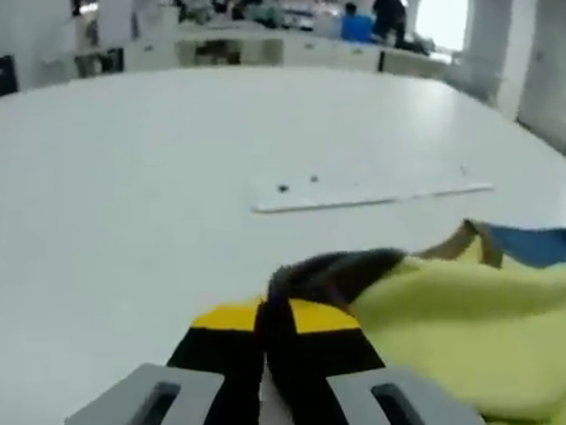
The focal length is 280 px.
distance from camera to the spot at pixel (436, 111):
50 cm
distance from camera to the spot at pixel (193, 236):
20 cm
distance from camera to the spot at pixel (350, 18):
185 cm
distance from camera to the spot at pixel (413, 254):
20 cm
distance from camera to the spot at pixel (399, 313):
13 cm
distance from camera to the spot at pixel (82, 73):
188 cm
